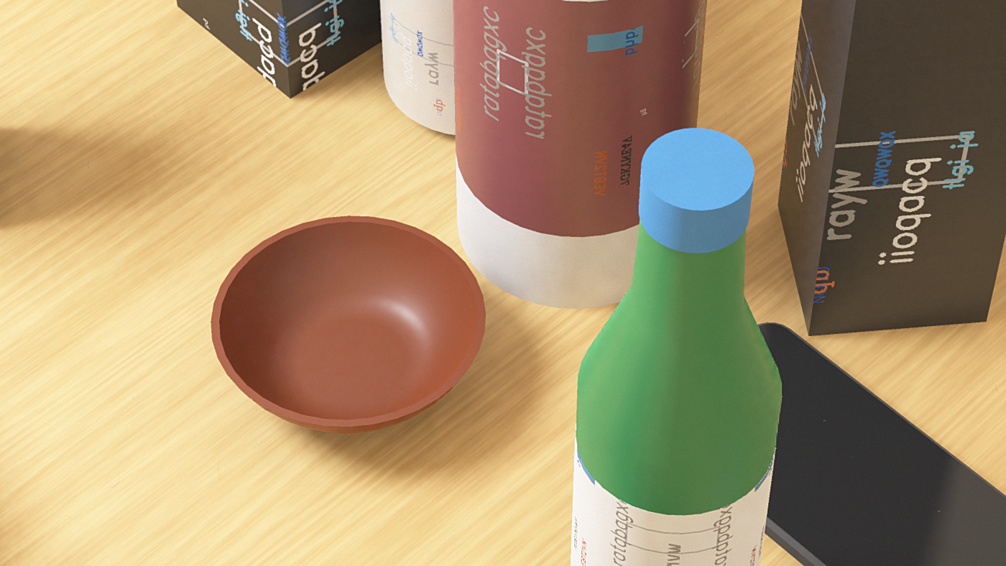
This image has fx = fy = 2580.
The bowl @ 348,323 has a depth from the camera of 94.6 cm.
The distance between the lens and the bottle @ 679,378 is 72.2 cm.
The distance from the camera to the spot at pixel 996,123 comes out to 87.0 cm.
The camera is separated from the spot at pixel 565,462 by 91.0 cm.
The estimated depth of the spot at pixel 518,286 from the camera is 95.5 cm.
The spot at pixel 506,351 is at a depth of 94.3 cm.
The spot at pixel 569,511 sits 89.7 cm from the camera.
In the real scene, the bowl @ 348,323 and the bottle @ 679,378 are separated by 24.8 cm, point to point.
